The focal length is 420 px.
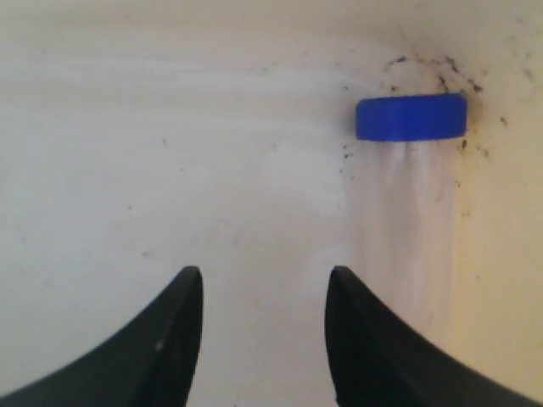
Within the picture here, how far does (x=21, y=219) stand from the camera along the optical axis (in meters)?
0.150

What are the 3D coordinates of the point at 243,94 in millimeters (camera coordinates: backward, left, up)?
(-151, 10, 33)

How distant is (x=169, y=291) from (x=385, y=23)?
11.7cm

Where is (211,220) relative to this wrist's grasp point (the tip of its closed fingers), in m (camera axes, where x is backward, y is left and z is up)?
(-0.035, 0.021, 0.019)

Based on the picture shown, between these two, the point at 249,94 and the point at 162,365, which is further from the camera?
the point at 249,94

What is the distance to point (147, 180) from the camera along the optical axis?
152mm

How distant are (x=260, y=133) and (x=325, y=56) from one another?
1.42 inches

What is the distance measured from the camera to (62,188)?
0.494 ft

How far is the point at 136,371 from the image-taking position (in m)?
0.068

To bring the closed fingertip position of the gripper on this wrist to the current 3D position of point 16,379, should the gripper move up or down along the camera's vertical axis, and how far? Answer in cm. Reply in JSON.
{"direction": "down", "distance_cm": 4.0}

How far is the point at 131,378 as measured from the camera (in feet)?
0.215

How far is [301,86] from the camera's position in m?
0.151

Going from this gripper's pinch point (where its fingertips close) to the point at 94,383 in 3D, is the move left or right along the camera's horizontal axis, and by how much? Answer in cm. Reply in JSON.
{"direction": "left", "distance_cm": 2.6}

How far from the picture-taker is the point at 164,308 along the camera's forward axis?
0.091 m

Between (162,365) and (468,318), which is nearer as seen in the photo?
(162,365)

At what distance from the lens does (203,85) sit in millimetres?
149

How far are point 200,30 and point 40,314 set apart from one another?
118mm

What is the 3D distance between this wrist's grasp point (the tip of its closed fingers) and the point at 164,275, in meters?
0.053

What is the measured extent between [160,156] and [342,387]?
9.6cm

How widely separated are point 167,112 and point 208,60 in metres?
0.023

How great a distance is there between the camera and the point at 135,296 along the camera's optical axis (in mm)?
156

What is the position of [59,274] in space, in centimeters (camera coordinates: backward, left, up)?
(-15.4, 7.7, -3.3)

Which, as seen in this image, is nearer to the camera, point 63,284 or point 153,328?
point 153,328

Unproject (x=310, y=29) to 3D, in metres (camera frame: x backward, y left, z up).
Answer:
(-0.149, -0.014, 0.055)

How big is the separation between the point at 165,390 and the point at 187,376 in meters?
0.023
